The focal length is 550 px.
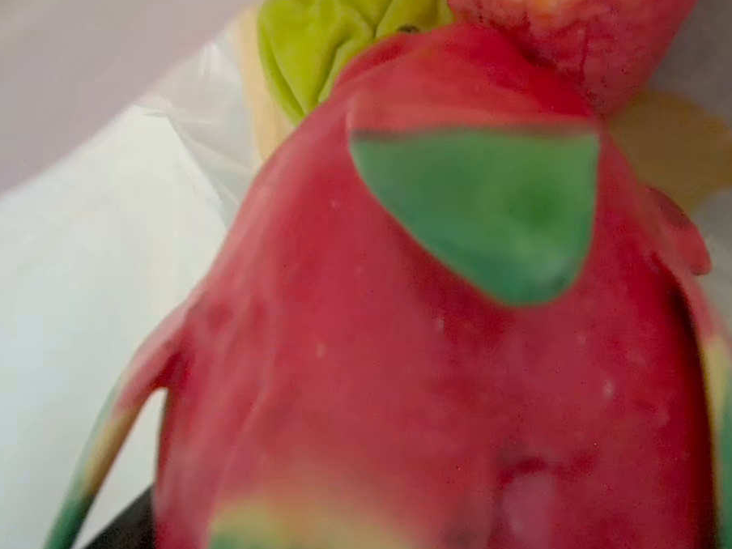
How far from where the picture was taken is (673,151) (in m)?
0.124

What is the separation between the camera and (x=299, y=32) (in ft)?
0.483

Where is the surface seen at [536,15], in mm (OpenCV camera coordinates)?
(33, -46, 96)

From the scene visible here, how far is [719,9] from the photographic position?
9.9cm

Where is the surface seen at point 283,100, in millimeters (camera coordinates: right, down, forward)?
(-24, -49, 162)

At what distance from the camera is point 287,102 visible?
161 millimetres

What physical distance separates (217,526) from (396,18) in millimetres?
115

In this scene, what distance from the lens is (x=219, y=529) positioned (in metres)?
0.069

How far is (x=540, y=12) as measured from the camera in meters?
0.095

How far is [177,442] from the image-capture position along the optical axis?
81 millimetres

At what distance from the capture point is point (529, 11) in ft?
0.315

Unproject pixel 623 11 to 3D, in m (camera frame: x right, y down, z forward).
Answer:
(0.049, -0.046, 0.092)

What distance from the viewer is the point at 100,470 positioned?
0.285 ft
